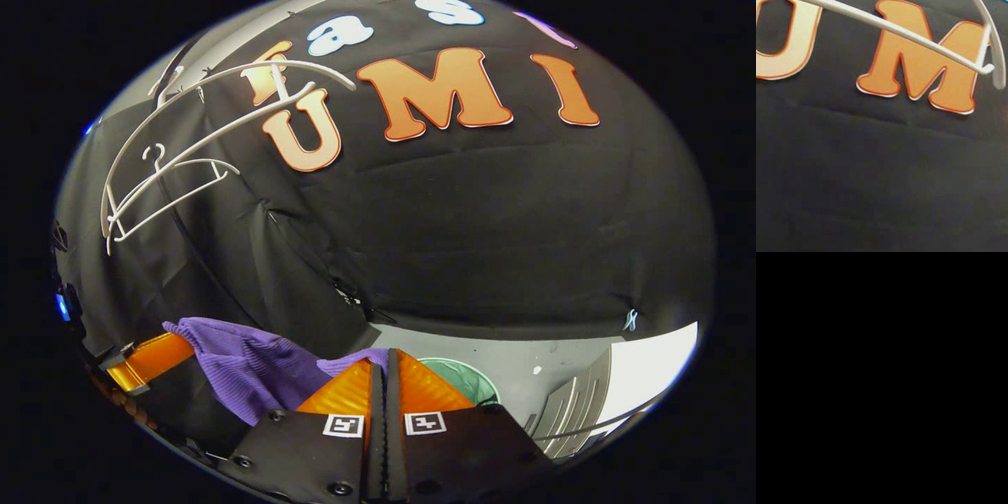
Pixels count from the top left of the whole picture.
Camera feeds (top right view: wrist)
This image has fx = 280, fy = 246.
<question>I need to know if point [858, 122] is closer than 40 centimetres to the camera. Write 1 for yes and 0 for no.</question>
<answer>0</answer>
<question>Straight-line distance, point [858, 122] to point [794, 42] (cm)?</question>
<answer>Roughly 30.9 centimetres.</answer>
<question>Estimate, in the real 3D scene, the distance from point [759, 237] to point [764, 141]. Answer in cm.</question>
<answer>Close to 44.2 centimetres.</answer>
<question>What margin of depth does point [913, 242] have over point [947, 32] (cm)?</question>
<answer>Approximately 19.9 centimetres.</answer>
<question>Is point [764, 141] less than 40 centimetres out from the lens? Write 1 for yes and 0 for no.</question>
<answer>0</answer>
